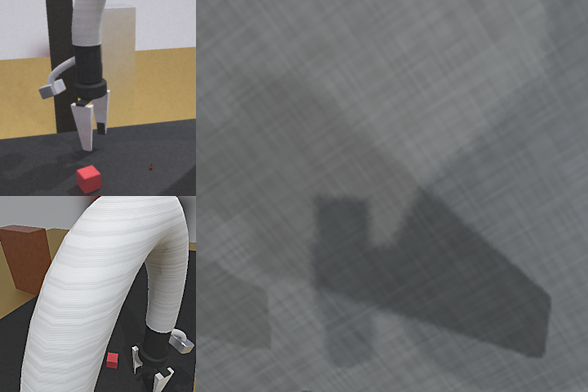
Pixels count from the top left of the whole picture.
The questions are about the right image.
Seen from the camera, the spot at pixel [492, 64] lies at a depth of 4.4 inches.
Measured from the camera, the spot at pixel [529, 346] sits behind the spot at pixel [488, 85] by 0.8 inches.
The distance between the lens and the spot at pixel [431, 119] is 4.6 inches.
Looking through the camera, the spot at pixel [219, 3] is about 4.5 inches away.
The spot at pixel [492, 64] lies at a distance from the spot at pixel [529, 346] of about 2.7 inches.
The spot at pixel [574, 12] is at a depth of 4.1 inches.
